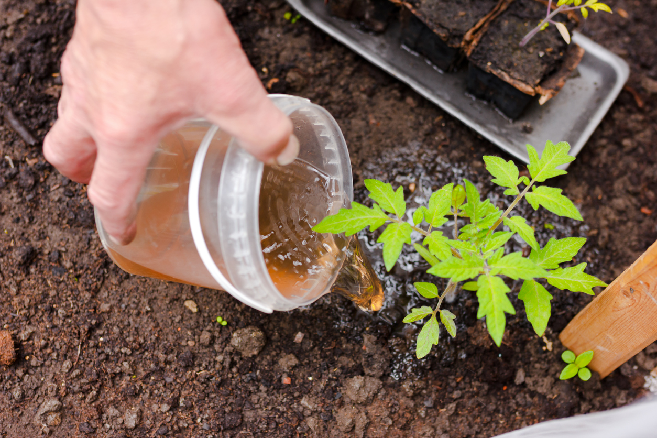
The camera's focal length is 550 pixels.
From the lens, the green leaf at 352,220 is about 304 mm away.
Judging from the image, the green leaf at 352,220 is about 42 mm long.
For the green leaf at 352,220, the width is 17 mm.
